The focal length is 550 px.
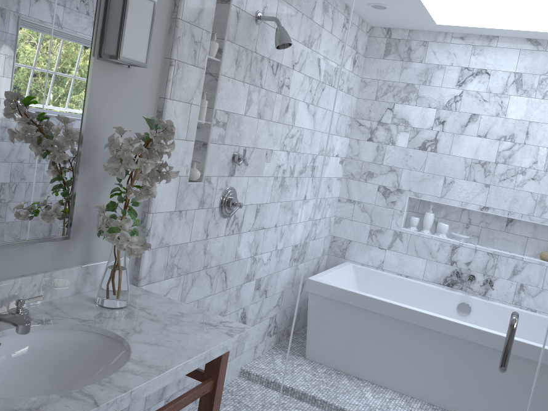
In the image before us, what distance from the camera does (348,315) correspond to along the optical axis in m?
5.01

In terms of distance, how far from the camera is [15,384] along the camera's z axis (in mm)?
1618

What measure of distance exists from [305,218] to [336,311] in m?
1.14

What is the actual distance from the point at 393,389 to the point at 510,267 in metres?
1.80

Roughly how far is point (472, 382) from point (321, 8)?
4371 mm

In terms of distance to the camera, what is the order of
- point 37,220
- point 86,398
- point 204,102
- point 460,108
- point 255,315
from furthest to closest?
1. point 460,108
2. point 204,102
3. point 255,315
4. point 37,220
5. point 86,398

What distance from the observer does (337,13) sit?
260 inches

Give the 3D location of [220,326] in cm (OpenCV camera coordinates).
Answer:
(-20, 44, 199)

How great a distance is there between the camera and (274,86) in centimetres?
589

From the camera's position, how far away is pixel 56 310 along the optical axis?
1873mm

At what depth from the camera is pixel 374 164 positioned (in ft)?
20.7

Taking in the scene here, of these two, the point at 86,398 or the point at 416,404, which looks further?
the point at 416,404

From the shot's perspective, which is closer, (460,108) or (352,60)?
(460,108)

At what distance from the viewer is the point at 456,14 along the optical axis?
21.3 feet

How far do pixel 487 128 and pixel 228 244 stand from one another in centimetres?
320

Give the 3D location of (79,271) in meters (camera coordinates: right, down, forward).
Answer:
(-0.73, 0.25, 2.04)

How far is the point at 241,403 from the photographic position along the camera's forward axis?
4608 mm

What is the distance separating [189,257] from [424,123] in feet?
10.5

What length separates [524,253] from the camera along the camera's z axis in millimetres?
5552

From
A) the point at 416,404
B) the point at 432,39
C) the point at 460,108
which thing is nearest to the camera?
the point at 416,404

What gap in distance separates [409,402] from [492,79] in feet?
12.4

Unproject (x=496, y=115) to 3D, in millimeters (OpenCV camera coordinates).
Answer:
(2478, -1000, 6105)

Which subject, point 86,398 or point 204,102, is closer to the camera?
point 86,398
